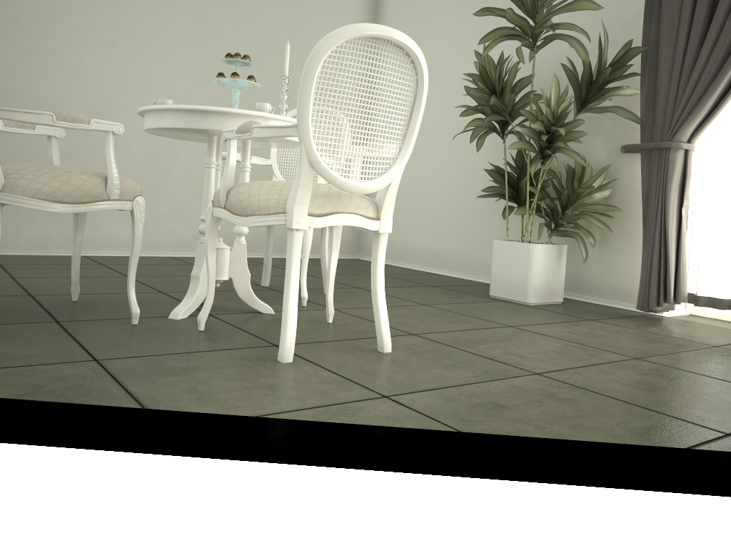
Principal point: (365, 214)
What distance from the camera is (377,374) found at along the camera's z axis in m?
1.88

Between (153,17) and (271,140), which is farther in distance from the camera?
(153,17)

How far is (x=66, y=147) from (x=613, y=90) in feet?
12.0

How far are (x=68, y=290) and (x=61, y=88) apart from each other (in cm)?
204

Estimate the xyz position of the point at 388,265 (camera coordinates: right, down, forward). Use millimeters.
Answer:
(201, 446, 5466)

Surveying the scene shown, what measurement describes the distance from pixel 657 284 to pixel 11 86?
4.19m

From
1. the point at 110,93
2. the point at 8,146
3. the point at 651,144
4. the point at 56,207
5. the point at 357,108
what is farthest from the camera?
the point at 110,93

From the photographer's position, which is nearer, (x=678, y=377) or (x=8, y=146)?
(x=678, y=377)

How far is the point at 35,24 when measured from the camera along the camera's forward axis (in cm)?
431

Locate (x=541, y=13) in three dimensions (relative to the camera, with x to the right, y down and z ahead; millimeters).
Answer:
(1004, -1145, 3597)

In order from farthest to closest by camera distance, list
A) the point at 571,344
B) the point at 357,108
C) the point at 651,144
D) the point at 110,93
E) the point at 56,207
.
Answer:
the point at 110,93 > the point at 651,144 > the point at 571,344 > the point at 56,207 > the point at 357,108

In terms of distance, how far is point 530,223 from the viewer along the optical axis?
4.37 metres

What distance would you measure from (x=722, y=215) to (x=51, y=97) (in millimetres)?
4276

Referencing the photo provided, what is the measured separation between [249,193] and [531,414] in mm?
1126

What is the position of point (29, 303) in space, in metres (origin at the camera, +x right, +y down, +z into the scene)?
(-1.39, 0.37, 2.60)

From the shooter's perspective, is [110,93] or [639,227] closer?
[639,227]

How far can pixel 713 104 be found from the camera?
10.4 feet

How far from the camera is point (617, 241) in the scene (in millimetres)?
3832

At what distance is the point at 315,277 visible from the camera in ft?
13.9

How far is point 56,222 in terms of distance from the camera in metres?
4.45

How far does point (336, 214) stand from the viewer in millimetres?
2051

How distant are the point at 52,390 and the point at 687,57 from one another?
3.22 meters

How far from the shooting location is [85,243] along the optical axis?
15.0ft
